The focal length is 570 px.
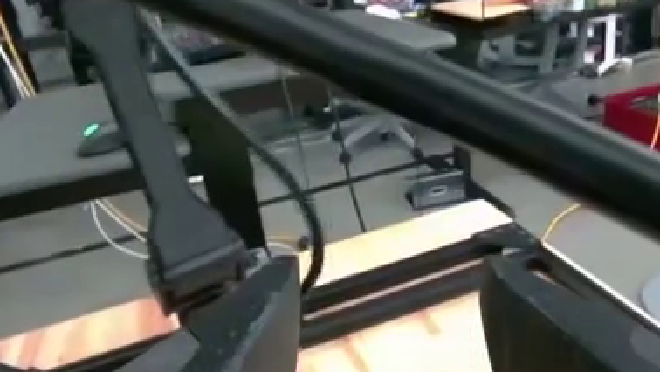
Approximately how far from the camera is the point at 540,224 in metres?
2.24

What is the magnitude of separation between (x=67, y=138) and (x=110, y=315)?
0.37 meters

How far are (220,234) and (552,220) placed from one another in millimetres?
1999

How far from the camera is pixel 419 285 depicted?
0.63 metres

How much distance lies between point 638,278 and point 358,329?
159.0cm

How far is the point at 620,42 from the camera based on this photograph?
12.632 feet

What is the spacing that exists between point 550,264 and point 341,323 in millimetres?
242

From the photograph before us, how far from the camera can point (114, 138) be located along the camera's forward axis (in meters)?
0.84

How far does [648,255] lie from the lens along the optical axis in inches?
75.92

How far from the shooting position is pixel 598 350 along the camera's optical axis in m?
0.07

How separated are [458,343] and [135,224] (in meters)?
2.43

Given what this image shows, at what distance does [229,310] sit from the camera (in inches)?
3.15

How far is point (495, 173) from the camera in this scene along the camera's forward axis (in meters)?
2.73

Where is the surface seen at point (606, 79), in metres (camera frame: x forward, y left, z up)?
(3.584, -1.791, 0.688)

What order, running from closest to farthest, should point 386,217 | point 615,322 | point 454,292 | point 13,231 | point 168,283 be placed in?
point 615,322
point 168,283
point 454,292
point 386,217
point 13,231

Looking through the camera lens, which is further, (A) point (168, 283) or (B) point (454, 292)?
(B) point (454, 292)

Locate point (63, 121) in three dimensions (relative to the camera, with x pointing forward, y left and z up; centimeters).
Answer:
(102.6, 48.2, 11.7)

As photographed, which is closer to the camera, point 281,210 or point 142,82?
point 142,82

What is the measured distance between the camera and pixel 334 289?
2.103 ft

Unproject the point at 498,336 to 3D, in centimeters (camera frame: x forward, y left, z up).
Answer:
(9.3, -2.8, -2.5)

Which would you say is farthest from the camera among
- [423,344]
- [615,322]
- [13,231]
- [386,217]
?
[13,231]

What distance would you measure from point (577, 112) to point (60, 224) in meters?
2.88

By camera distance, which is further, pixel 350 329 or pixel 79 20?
pixel 350 329
